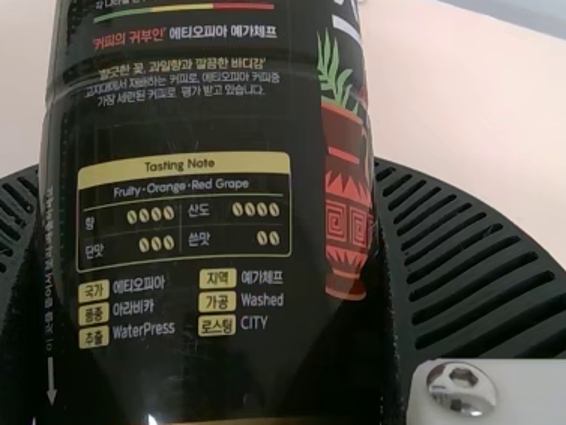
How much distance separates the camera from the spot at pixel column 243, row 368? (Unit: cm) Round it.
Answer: about 8 cm
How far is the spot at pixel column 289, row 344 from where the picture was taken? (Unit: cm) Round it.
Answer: about 8 cm
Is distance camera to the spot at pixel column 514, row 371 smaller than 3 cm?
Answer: no
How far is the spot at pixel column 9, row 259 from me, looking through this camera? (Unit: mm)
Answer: about 89 mm
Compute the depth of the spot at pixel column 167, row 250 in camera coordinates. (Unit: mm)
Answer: about 84 mm
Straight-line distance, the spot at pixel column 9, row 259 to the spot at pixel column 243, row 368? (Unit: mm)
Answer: about 40 mm
